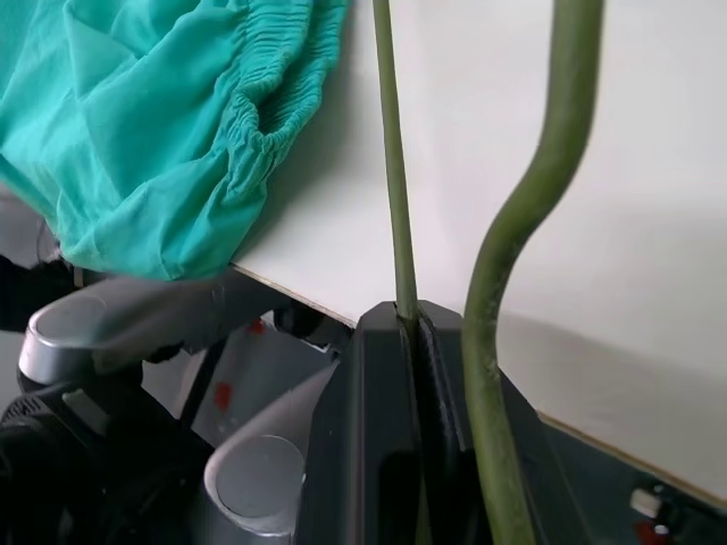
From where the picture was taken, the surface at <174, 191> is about sixteen centimetres away.
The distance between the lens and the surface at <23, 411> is twenty-nine centimetres.
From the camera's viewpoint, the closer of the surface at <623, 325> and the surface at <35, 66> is the surface at <623, 325>.
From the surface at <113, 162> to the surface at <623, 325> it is eighteen centimetres.
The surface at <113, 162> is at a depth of seventeen centimetres.
